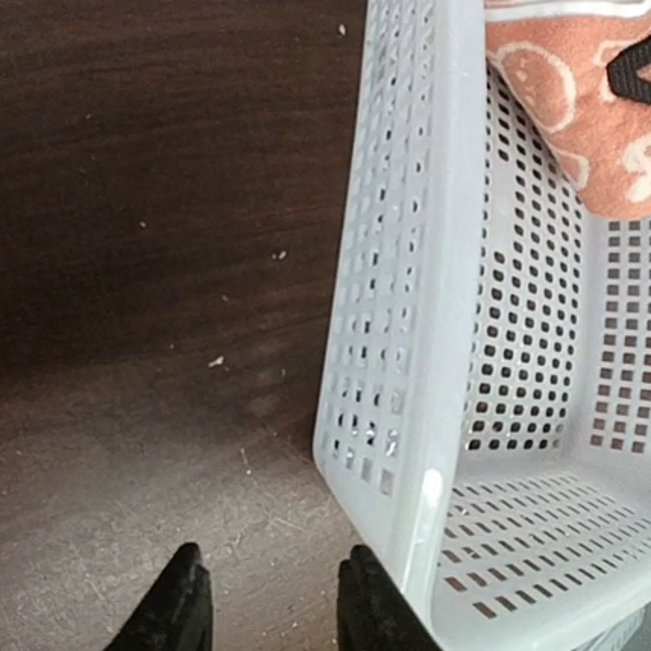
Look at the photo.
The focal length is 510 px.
Operator: With sorted(objs, key=lambda o: o.x), would the basket seen at (524, 436) appear after or before a detection at the image's centre column?
Robot: after
Operator: Where would the orange towel seen at (565, 11) land, bottom or top, once the image is given a quarter-turn counterclockwise?
Robot: top
Operator: If the right half of the photo were blacked out, could you still see the part of the orange towel seen at (565, 11)?
Robot: no
Operator: With the camera turning rightward, would whatever is at the centre of the current view leave the shot earlier or later than the basket seen at (524, 436)?
Robot: earlier
